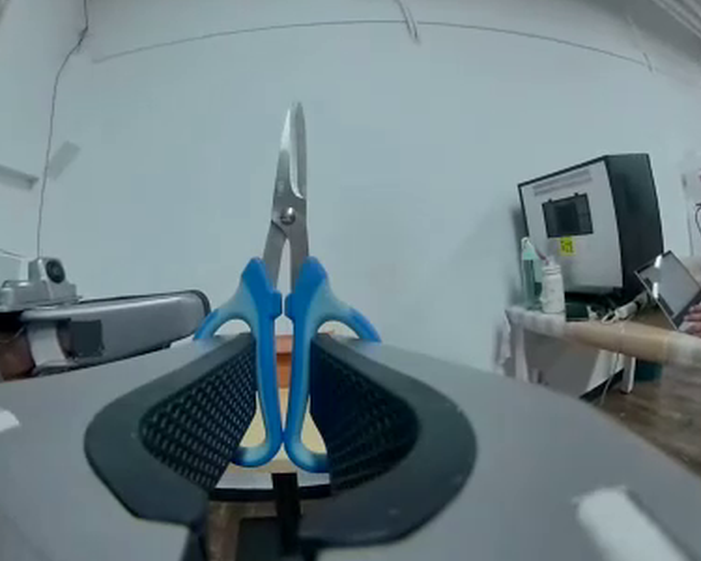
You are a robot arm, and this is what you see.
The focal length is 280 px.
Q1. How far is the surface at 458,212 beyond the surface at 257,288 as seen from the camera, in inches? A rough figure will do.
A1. 42

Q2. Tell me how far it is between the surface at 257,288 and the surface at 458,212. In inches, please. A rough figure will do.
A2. 48

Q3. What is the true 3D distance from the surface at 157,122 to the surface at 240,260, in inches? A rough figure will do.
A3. 28

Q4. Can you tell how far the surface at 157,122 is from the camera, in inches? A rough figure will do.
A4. 34

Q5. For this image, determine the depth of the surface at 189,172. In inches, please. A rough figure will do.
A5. 37

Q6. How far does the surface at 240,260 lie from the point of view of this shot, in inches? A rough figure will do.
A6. 40

